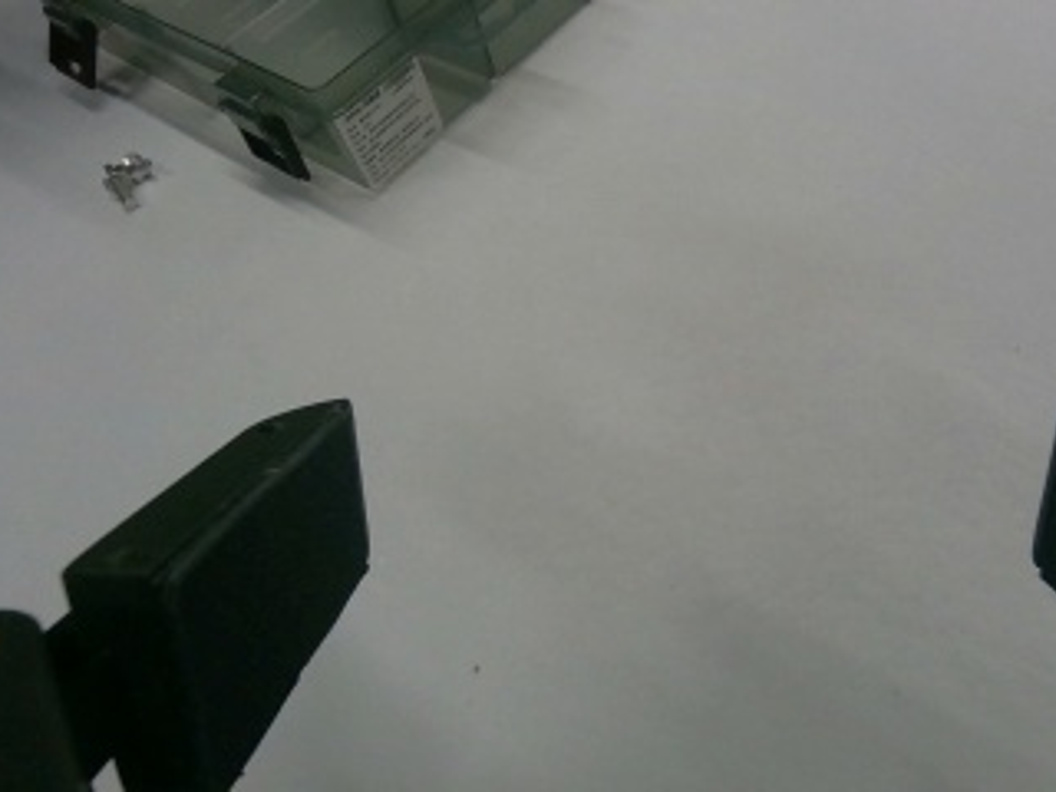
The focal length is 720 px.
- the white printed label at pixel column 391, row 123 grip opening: 3 centimeters
